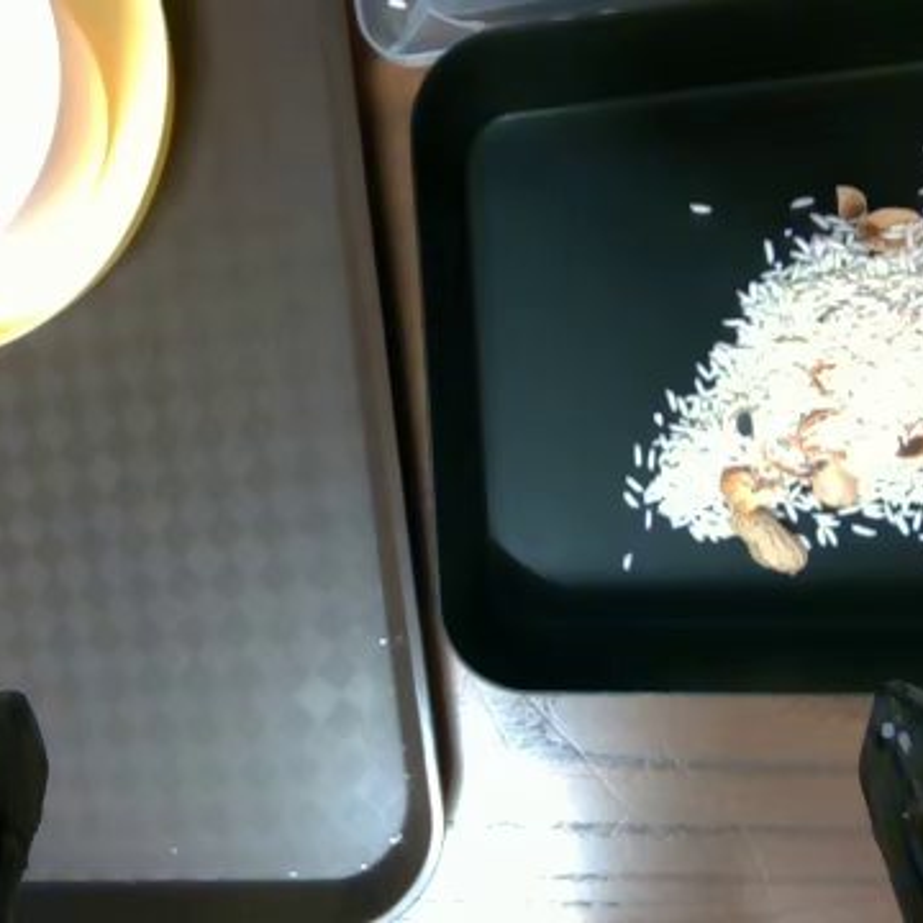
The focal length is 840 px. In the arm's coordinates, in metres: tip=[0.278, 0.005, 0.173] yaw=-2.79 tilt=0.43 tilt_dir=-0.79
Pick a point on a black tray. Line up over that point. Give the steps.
Black tray: pixel (606, 119)
Spot straight below the gripper: (542, 543)
Gap right in the picture ≈ 0.019 m
Gap up in the picture ≈ 0.136 m
Picture right, in the arm's axes = (cos(yaw), sin(yaw)) = (cos(-2.79), sin(-2.79)) = (-0.939, -0.344)
Picture up, in the arm's axes = (-sin(yaw), cos(yaw)) = (0.344, -0.939)
Move = gap right × picture right + gap up × picture up = 0.019 × (-0.939, -0.344) + 0.136 × (0.344, -0.939) = (0.029, -0.134) m
Target = tip + move = (0.278, 0.005) + (0.029, -0.134) = (0.307, -0.129) m
Distance to move = √(0.029² + (-0.134)²) = 0.137 m
Lined up to begin with (within 0.02 m)? 0.137 ≥ 0.02, so no
